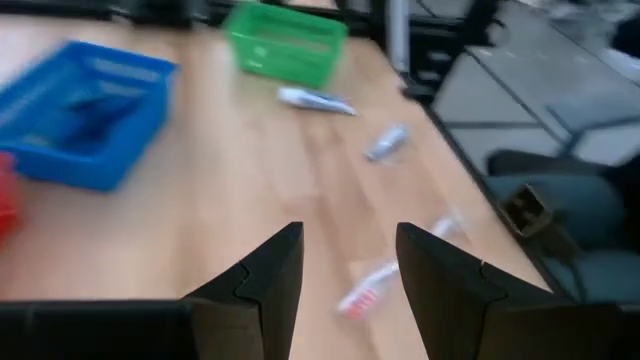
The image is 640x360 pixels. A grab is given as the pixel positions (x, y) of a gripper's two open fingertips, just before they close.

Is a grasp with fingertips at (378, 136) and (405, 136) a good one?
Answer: No

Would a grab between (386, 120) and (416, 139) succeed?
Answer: Yes

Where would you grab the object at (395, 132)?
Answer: [[381, 127], [403, 145]]

